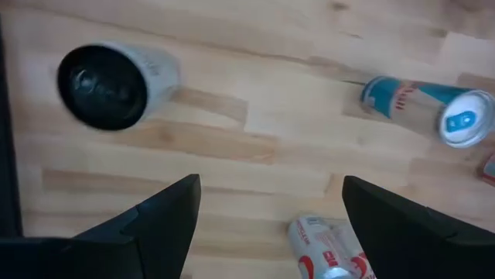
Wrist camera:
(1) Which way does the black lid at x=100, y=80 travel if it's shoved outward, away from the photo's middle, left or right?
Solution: left
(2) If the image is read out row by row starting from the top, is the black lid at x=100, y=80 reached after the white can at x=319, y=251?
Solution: no
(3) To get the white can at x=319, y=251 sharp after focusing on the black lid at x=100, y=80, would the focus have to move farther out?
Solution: yes
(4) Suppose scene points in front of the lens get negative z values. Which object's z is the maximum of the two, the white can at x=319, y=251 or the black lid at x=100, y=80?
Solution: the black lid
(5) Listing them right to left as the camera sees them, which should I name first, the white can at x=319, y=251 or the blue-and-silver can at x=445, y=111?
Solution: the blue-and-silver can
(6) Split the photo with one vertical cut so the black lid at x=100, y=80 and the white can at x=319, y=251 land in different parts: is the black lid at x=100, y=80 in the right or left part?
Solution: left
